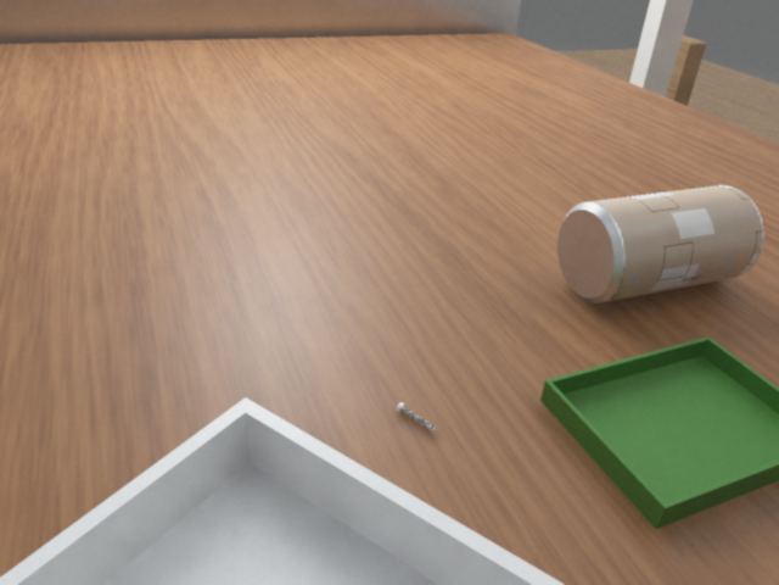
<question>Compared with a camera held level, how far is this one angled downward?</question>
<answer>33 degrees</answer>
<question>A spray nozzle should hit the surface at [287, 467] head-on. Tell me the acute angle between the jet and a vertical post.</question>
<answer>90 degrees</answer>
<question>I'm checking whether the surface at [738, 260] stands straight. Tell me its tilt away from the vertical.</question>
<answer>3 degrees</answer>
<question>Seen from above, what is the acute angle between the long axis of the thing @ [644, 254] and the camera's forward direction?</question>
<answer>67 degrees</answer>
